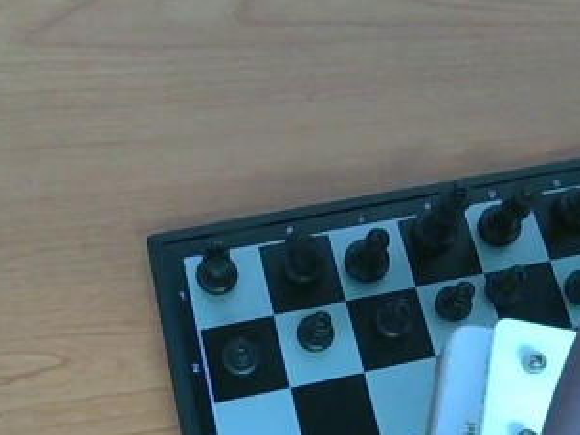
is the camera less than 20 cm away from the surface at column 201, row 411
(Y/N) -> N
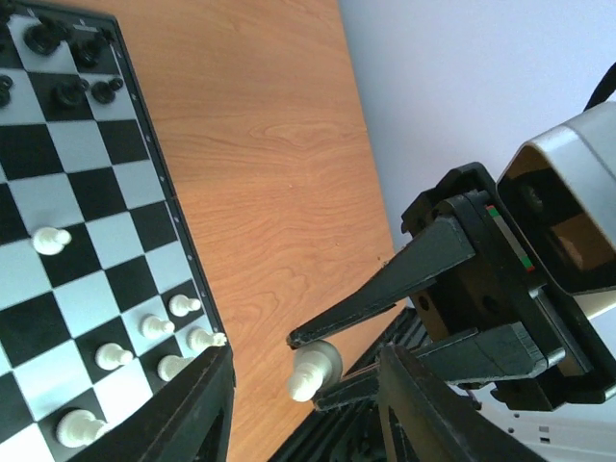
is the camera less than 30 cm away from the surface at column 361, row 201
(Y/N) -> N
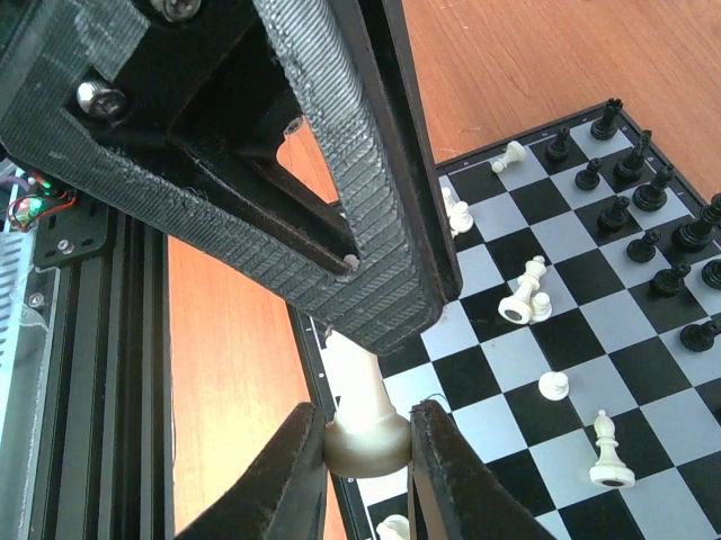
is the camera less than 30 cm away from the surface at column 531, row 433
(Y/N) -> Y
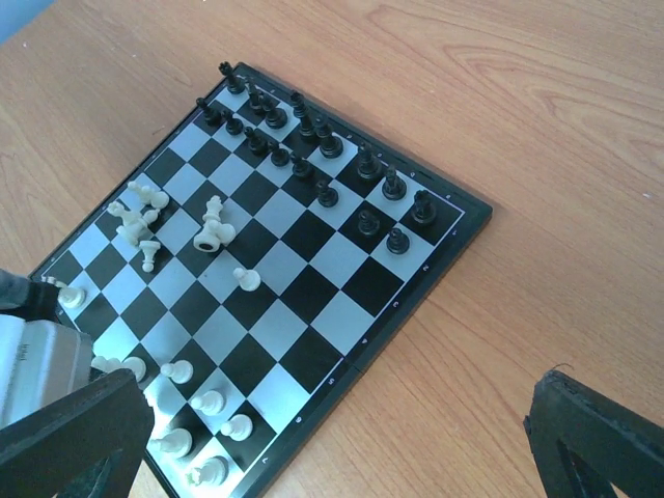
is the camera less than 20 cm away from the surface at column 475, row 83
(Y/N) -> N
